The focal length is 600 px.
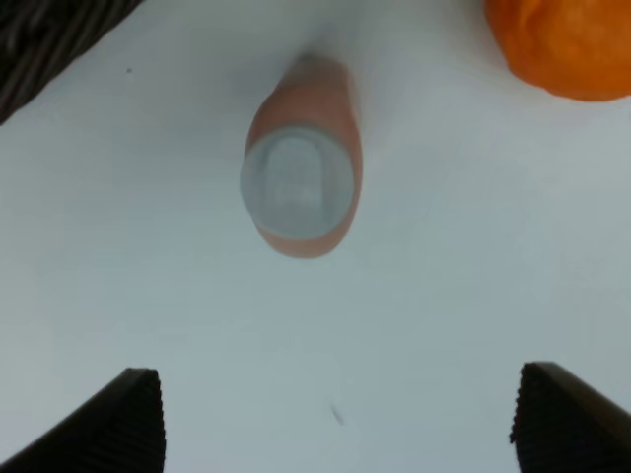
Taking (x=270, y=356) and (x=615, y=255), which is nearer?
(x=615, y=255)

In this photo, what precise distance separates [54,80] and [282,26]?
0.319 ft

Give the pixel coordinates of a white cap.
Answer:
(297, 184)

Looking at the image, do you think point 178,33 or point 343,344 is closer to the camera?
point 178,33

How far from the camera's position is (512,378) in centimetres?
28.4

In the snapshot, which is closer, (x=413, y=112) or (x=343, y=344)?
(x=413, y=112)

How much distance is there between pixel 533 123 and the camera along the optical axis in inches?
9.51

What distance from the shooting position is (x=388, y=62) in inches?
9.32

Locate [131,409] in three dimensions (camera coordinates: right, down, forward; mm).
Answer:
(-33, 29, 105)

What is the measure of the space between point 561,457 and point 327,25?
182 mm

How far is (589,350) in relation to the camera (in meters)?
0.276

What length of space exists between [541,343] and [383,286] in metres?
0.078

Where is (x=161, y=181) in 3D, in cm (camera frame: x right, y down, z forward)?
(-6.9, -2.6, 26.1)

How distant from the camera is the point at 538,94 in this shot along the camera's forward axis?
23.7 cm

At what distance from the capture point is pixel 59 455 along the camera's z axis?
0.088 metres

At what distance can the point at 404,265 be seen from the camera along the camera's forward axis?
0.267 metres

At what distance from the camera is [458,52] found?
23.4cm

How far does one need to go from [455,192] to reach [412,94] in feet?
0.149
